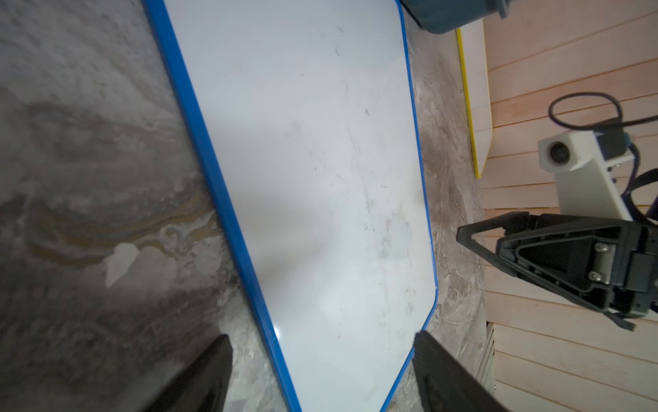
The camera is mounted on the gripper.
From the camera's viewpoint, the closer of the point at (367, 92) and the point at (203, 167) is the point at (203, 167).
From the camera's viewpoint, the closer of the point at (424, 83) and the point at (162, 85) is the point at (162, 85).
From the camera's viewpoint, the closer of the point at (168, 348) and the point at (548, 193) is the point at (168, 348).
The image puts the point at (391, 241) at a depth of 198 mm.
